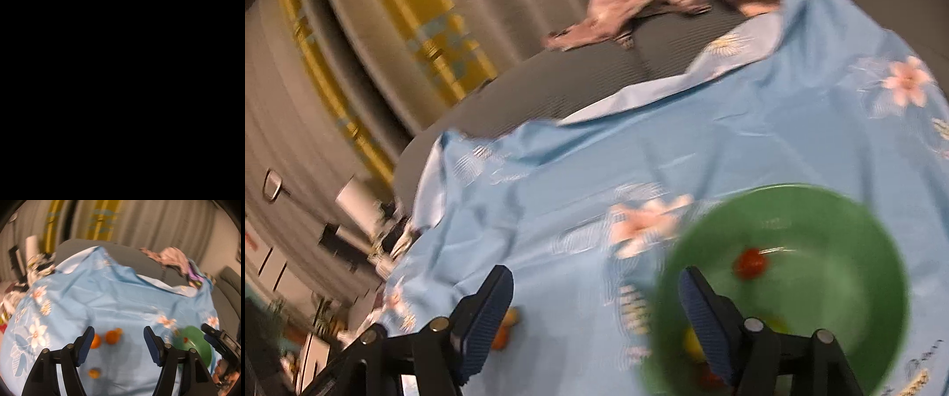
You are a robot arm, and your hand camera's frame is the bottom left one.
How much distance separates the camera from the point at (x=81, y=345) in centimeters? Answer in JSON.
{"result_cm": 7.2}
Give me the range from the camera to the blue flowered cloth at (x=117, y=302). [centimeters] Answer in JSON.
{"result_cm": 36.9}
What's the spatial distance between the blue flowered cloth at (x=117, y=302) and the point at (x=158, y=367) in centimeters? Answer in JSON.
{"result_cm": 28.1}
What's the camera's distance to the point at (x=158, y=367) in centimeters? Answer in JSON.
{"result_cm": 22.3}
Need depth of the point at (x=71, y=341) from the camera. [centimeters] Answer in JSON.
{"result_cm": 21.7}
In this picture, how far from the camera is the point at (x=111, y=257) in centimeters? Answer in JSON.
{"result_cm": 48.0}
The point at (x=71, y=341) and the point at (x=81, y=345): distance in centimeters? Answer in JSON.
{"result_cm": 18.7}
